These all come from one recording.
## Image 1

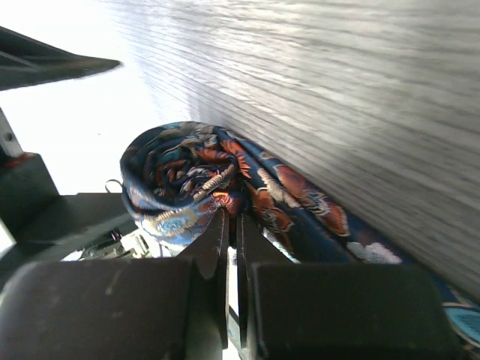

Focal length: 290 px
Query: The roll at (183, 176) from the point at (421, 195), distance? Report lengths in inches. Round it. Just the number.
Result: 4
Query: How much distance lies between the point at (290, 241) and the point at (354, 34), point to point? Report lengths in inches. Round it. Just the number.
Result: 3
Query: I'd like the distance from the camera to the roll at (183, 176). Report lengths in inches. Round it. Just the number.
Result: 6
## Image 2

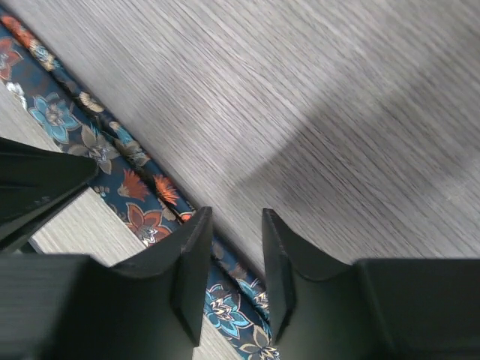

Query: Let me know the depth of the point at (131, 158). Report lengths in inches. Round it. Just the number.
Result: 7
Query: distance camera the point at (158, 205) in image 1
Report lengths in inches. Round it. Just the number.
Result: 5
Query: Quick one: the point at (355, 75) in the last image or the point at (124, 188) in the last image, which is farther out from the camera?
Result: point at (124, 188) in the last image
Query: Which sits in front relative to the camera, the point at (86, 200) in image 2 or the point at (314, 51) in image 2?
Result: point at (314, 51) in image 2
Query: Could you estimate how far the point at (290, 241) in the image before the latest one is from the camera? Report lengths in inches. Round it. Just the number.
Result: 5
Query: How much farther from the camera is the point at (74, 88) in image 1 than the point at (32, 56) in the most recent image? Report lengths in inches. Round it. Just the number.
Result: 19
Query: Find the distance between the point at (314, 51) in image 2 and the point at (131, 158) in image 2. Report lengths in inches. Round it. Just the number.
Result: 5
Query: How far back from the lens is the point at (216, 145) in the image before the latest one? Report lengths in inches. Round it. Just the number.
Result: 6
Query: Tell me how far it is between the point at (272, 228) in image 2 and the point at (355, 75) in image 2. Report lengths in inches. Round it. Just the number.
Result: 3
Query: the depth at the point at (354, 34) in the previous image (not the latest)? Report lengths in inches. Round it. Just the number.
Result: 3
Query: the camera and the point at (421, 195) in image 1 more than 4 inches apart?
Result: No.
